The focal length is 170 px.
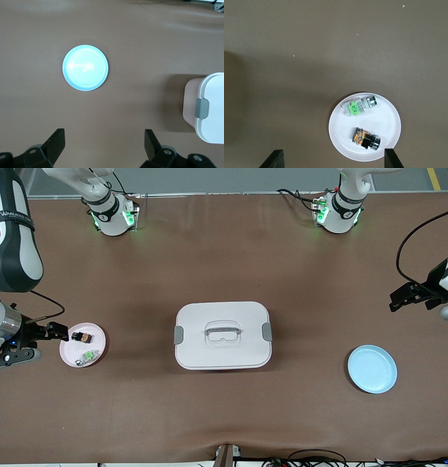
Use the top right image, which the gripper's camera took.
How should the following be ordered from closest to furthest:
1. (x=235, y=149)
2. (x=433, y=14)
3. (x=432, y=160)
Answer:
(x=433, y=14), (x=432, y=160), (x=235, y=149)

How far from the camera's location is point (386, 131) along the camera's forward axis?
0.43 metres

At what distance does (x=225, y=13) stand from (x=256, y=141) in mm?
335

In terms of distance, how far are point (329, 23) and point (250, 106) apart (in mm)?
297

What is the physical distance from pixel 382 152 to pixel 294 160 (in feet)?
0.79

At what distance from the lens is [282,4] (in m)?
0.42

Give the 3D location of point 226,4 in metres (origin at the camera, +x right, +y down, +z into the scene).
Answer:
(-0.265, -0.192, 0.434)

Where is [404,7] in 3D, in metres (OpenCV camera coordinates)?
(0.163, -0.184, 0.404)

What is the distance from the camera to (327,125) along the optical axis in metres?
0.45

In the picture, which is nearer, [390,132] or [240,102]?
[390,132]

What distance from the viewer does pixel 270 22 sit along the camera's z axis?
0.43m

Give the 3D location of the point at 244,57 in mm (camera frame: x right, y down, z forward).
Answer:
(-232, -67, 445)

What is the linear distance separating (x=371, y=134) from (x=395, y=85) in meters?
0.14

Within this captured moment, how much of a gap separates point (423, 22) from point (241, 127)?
21.25 inches

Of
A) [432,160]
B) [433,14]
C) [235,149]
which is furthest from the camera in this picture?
[235,149]

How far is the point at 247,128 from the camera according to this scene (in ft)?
1.53

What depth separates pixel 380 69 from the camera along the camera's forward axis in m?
0.42

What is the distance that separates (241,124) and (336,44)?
32.9 cm

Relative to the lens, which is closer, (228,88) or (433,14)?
(433,14)

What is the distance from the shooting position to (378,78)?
42.7cm

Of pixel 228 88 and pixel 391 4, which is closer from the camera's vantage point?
pixel 391 4

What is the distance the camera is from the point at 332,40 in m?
0.42

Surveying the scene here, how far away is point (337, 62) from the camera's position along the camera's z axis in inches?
16.92
